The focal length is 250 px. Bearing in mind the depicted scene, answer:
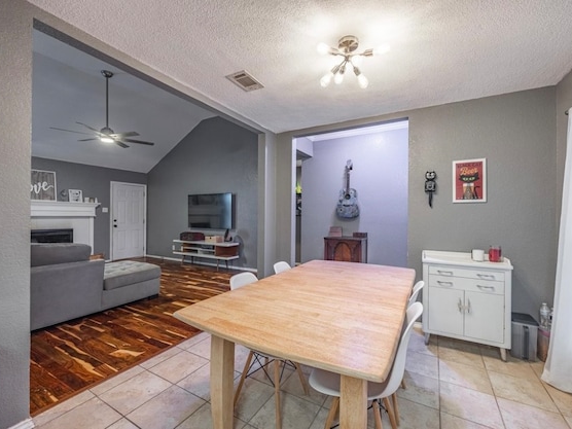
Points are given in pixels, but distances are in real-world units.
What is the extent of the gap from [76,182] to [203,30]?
19.7 feet

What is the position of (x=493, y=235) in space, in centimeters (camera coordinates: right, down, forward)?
(213, 21, 243)

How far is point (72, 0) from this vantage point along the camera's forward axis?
60.5 inches

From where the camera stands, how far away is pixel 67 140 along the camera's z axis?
5.30m

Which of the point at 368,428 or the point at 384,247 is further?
the point at 384,247

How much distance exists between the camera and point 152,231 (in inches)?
278

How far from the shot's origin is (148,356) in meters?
2.22

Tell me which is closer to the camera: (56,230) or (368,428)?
(368,428)

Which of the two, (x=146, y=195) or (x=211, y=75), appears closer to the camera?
(x=211, y=75)

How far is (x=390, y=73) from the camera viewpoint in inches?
83.3

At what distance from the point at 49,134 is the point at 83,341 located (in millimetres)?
4550

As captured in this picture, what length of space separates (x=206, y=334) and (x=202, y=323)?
1730 mm

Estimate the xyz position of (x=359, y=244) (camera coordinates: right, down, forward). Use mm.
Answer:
(1290, 514, 4236)

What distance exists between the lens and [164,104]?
17.3 feet

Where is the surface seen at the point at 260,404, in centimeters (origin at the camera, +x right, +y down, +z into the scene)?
(-15, 123, 163)

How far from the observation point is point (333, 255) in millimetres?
4405

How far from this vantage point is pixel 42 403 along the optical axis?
168 cm

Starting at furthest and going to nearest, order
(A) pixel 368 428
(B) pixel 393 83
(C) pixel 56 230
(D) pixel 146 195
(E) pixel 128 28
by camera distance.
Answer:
1. (D) pixel 146 195
2. (C) pixel 56 230
3. (B) pixel 393 83
4. (E) pixel 128 28
5. (A) pixel 368 428

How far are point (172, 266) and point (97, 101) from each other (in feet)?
11.4

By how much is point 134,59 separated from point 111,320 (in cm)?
271

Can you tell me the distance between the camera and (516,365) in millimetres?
1964

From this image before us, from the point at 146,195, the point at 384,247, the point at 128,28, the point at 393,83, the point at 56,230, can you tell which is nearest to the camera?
the point at 128,28

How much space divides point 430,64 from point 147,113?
5291 mm
